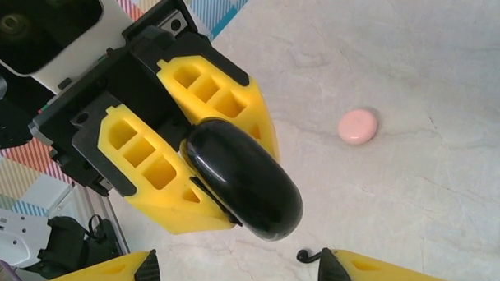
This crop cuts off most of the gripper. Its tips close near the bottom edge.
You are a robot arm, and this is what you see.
Q: how far are the fingertips from the small round pink puck? (in centimeters) roughly 36.5 cm
